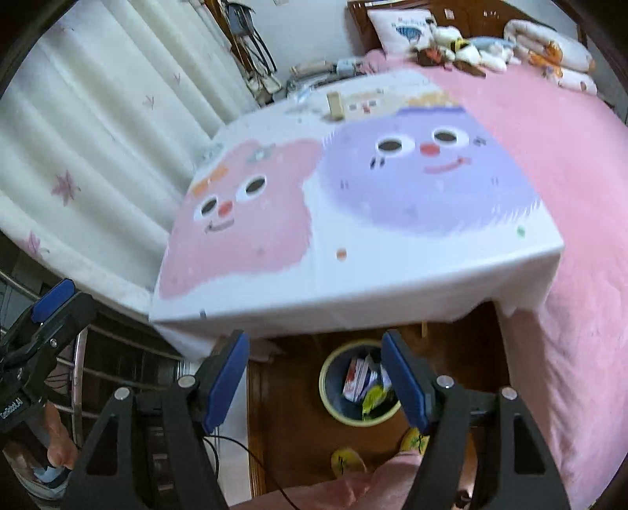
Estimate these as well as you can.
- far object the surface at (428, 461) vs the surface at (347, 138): The surface at (347, 138)
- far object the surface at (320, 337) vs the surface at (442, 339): The surface at (320, 337)
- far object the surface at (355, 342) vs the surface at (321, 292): The surface at (355, 342)
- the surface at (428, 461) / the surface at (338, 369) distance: 712mm
